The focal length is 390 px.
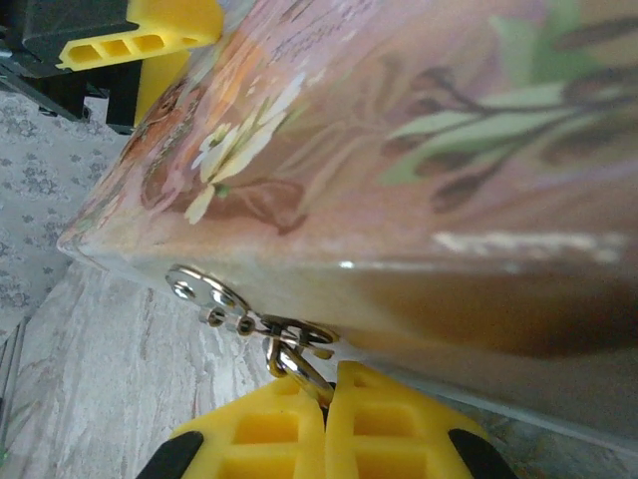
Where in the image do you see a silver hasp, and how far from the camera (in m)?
(214, 299), 0.074 m

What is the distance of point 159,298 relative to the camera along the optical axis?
0.280 m

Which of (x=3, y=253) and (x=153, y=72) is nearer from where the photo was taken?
(x=153, y=72)

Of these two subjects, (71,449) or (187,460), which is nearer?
(187,460)

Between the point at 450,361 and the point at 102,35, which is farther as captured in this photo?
the point at 102,35

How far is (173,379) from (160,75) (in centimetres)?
17.3

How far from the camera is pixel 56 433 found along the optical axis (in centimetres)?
27.9

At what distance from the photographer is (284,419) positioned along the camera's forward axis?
0.072m

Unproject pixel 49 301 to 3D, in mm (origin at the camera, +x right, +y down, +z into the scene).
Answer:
(-381, 87, 541)

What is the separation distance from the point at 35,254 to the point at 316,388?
693 mm

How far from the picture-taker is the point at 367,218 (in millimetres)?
41

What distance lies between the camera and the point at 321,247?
0.044 m

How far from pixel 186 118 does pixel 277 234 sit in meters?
0.091

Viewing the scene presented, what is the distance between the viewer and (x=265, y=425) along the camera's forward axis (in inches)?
2.87

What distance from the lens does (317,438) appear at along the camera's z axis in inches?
2.44

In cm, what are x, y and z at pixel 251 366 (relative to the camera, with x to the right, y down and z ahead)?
(-3.0, 5.6, 17.1)

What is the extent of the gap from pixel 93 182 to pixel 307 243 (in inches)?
27.37

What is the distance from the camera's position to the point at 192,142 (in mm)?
103
